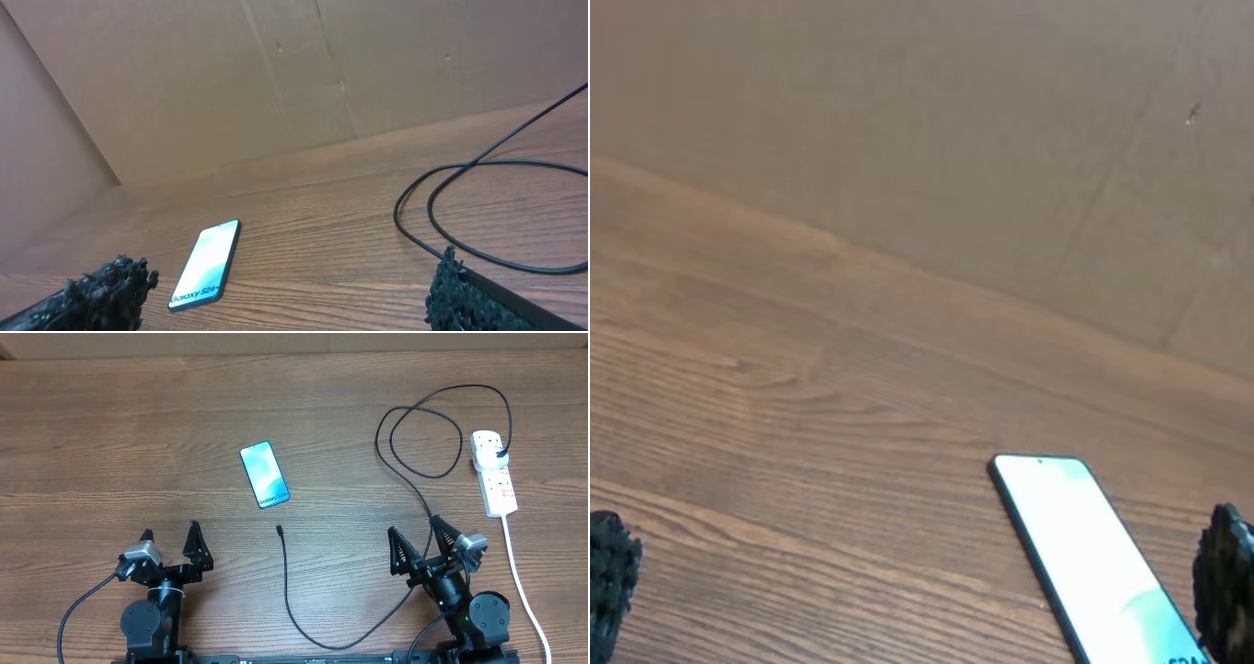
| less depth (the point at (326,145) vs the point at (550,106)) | the point at (550,106) |
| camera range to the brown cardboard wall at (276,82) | 64.5 cm |
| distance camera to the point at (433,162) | 45.6 cm |
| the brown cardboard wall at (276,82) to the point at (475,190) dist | 43.4 cm |
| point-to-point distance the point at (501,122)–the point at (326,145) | 32.5 cm |
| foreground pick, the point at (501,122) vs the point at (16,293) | the point at (501,122) |
